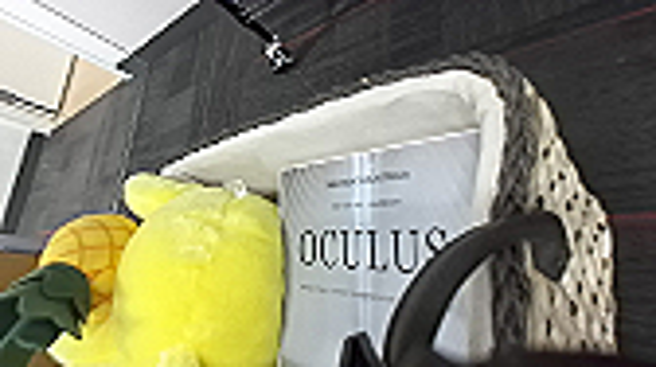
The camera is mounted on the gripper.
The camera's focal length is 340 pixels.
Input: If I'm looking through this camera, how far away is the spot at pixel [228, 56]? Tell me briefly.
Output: Looks like 4.2 feet.
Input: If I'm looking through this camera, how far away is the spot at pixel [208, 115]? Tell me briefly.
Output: Looks like 4.1 feet.
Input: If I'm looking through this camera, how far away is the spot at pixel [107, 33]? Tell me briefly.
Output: Looks like 5.0 feet.
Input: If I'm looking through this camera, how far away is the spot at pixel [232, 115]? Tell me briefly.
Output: Looks like 3.8 feet.
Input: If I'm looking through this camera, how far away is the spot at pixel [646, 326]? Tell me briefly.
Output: Looks like 1.5 feet.
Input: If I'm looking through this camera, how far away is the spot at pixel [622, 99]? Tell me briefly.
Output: Looks like 1.7 feet.
